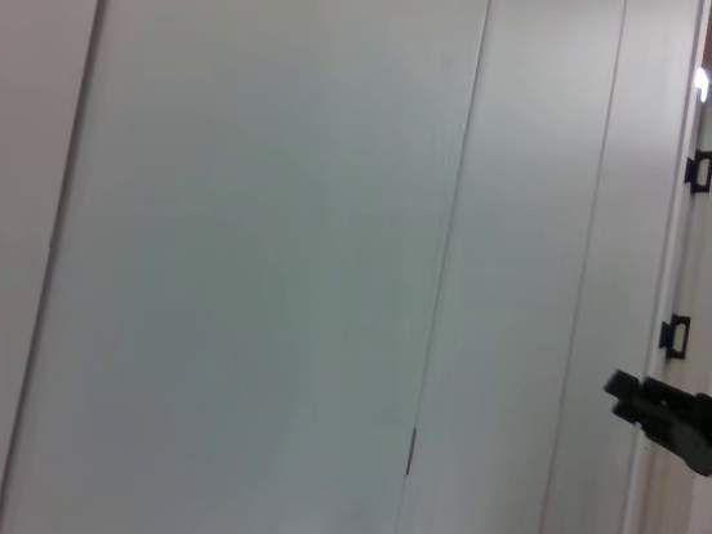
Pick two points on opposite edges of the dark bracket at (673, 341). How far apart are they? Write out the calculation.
True span ≈ 6.4 cm
Edges: (671, 359), (677, 314)
Span in the image = sqrt((677 - 671)^2 + (359 - 314)^2) = 45 px
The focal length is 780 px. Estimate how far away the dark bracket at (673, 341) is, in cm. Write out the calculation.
Distance from the camera = focal length * true span / span in the image = 780 * 6.4 / 45 = 110.9 cm
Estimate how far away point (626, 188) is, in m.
0.848
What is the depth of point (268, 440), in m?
0.455
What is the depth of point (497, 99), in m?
0.607
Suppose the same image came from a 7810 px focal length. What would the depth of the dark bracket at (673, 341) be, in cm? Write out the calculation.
Distance from the camera = focal length * true span / span in the image = 7810 * 6.4 / 45 = 1110.8 cm
